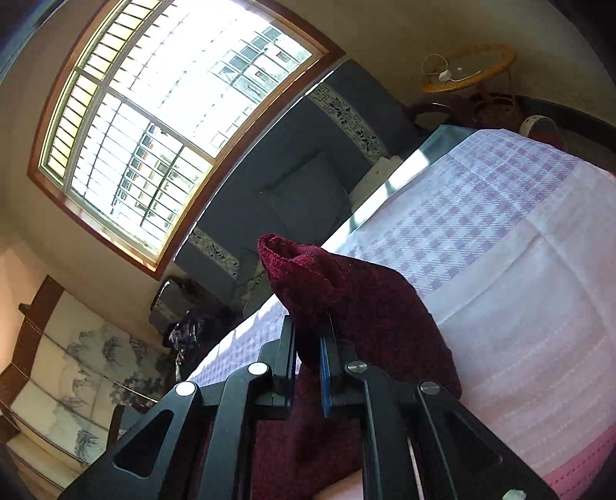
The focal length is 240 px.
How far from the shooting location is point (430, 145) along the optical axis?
1.342 ft

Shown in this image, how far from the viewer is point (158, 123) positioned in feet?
3.554

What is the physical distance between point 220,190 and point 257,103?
0.598m

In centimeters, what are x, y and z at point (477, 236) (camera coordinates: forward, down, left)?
(24.4, -3.3, -21.6)

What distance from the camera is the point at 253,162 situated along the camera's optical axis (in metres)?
1.049

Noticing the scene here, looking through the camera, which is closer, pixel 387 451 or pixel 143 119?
pixel 387 451

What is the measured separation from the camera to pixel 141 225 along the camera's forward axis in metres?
1.513

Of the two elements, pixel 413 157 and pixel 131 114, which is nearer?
pixel 413 157

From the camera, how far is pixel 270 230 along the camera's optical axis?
3.967 feet

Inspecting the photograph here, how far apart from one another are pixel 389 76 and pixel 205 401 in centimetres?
137.7

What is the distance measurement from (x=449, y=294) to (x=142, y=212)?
189.9 cm

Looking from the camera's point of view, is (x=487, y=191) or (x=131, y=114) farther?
(x=131, y=114)

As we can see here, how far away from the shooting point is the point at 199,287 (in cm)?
154.9

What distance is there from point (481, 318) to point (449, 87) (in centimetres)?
89.9

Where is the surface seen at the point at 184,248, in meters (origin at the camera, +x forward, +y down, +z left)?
(1.305, -0.081, 0.729)

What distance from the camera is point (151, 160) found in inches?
49.61

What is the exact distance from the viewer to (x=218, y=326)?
1214 millimetres
